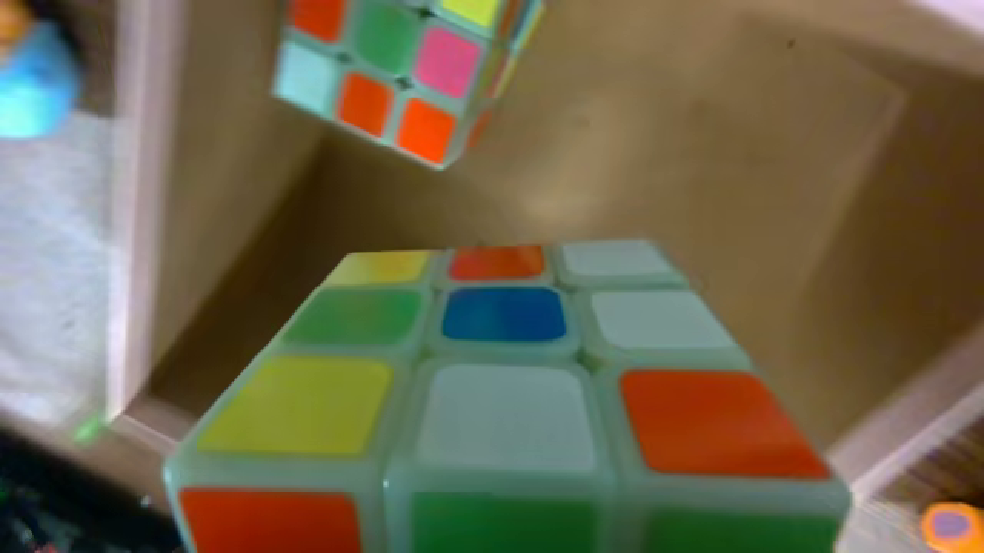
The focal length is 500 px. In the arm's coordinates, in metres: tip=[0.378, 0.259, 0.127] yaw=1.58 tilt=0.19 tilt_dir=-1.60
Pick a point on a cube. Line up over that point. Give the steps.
Cube: pixel (397, 68)
Spot straight below the gripper: (548, 236)
Error right in the picture ≈ -0.039 m
Error up in the picture ≈ 0.066 m
Picture right, in the arm's axes = (cos(yaw), sin(yaw)) = (cos(1.58), sin(1.58)) = (-0.009, 1.000)
Picture up, in the arm's axes = (-sin(yaw), cos(yaw)) = (-1.000, -0.009)
Move = error right · picture right + error up · picture up = -0.039 · (-0.009, 1.000) + 0.066 · (-1.000, -0.009) = (-0.066, -0.040) m
Target = tip + move = (0.378, 0.259) + (-0.066, -0.040) = (0.312, 0.219) m
Length of the move = √((-0.066)² + (-0.040)²) = 0.077 m
Lined up to begin with (within 0.02 m)? 0.077 ≥ 0.02, so no
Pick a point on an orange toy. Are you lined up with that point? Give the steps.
Orange toy: pixel (950, 519)
Spot straight below the gripper: (548, 236)
Error right in the picture ≈ 0.184 m
Error up in the picture ≈ -0.119 m
Picture right, in the arm's axes = (cos(yaw), sin(yaw)) = (cos(1.58), sin(1.58)) = (-0.009, 1.000)
Picture up, in the arm's axes = (-sin(yaw), cos(yaw)) = (-1.000, -0.009)
Move = error right · picture right + error up · picture up = 0.184 · (-0.009, 1.000) + (-0.119) · (-1.000, -0.009) = (0.117, 0.185) m
Target = tip + move = (0.378, 0.259) + (0.117, 0.185) = (0.495, 0.444) m
Length of the move = √(0.117² + 0.185²) = 0.219 m
Lined up (within 0.02 m)? 0.219 ≥ 0.02, so no
